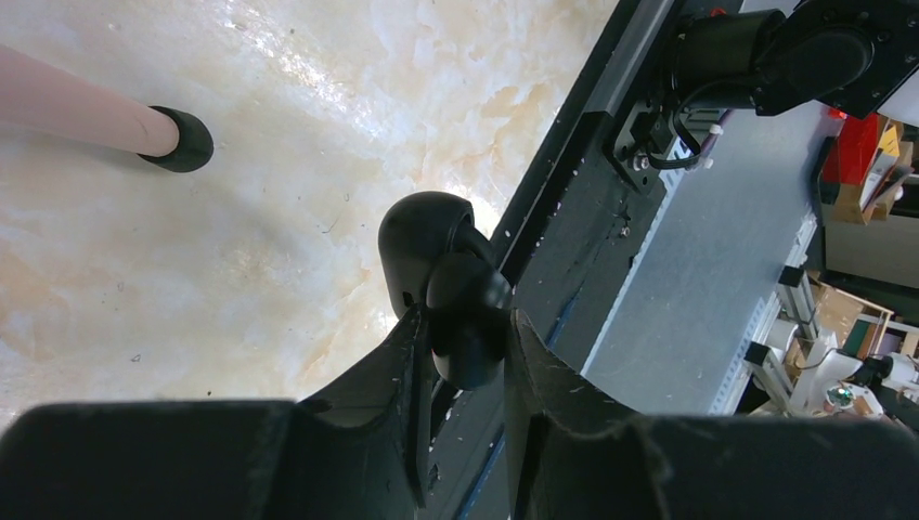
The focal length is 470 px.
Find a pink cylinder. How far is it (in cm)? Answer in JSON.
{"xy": [55, 103], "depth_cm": 9.1}
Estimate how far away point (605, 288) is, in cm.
36.9
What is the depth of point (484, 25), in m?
0.238
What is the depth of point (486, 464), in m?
0.332
